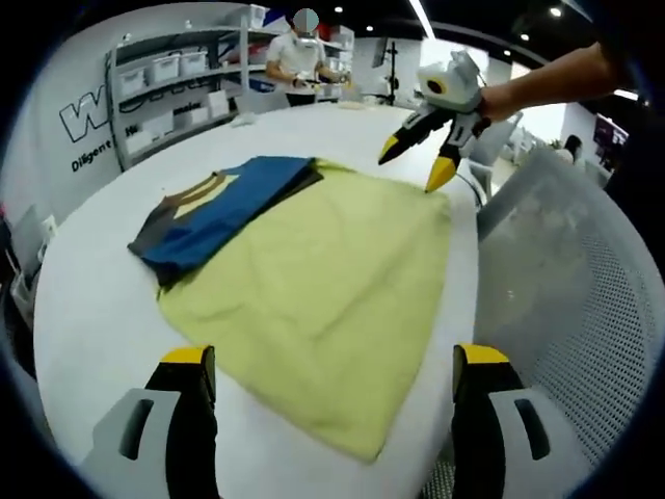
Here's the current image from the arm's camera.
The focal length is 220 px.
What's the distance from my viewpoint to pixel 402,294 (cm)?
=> Approx. 19.1 centimetres
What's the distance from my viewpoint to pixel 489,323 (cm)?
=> Approx. 16.2 centimetres
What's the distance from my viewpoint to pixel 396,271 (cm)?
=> Approx. 21.1 centimetres
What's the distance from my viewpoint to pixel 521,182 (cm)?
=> Approx. 22.9 centimetres
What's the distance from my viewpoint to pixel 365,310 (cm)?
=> Approx. 17.8 centimetres
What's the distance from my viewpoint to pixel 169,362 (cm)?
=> Approx. 7.0 centimetres
